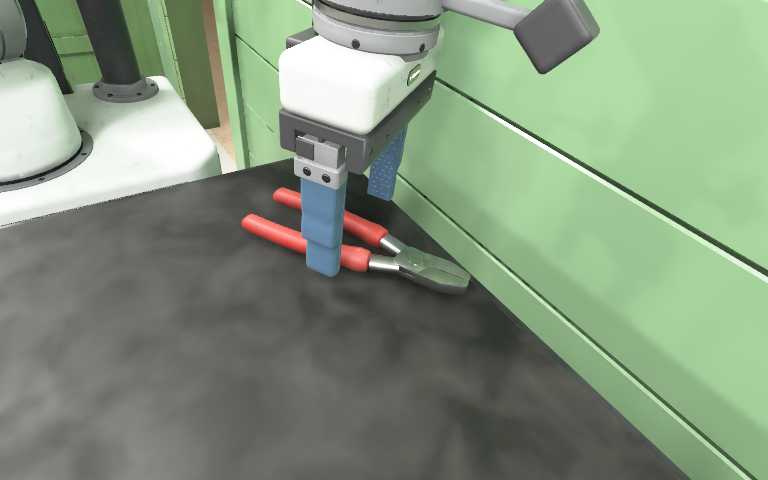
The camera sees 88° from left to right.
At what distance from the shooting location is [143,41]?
5.613 ft

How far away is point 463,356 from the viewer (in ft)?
0.819

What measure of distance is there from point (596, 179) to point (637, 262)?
97 mm

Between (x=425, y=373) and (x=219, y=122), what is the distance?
7.451 feet

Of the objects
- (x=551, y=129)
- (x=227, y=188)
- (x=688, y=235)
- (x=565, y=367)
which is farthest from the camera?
(x=551, y=129)

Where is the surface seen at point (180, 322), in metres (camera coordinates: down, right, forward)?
(0.050, -0.123, 0.242)

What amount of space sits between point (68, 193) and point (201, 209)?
0.242m

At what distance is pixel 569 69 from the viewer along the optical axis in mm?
411

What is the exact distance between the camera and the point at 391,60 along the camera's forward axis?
0.182 meters

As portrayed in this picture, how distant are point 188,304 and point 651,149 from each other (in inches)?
16.25

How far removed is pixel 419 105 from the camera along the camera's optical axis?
249 millimetres

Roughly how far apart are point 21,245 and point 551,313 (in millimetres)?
544

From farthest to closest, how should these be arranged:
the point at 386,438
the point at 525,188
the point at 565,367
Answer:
1. the point at 525,188
2. the point at 565,367
3. the point at 386,438

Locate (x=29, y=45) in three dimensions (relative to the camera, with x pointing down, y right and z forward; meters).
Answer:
(-0.266, -0.484, 0.545)

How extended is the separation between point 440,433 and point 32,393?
21.0cm

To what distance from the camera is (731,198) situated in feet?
1.106

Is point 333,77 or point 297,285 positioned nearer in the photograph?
point 333,77

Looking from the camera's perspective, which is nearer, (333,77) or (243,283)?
(333,77)

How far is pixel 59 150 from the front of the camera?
1.506 ft

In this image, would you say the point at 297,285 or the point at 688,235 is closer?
the point at 297,285

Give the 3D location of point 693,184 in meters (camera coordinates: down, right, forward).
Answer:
(-0.049, 0.276, 0.356)

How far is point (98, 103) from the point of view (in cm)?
58.8

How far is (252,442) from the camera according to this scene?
19.8cm
